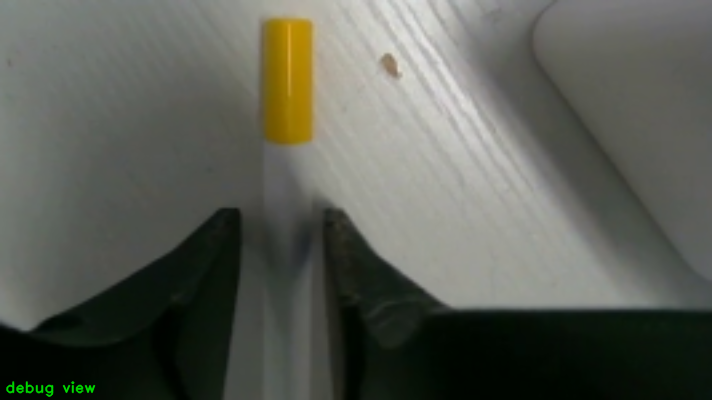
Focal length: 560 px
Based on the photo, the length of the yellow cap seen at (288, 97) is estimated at 0.031 m.
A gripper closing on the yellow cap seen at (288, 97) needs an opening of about 0.012 m.
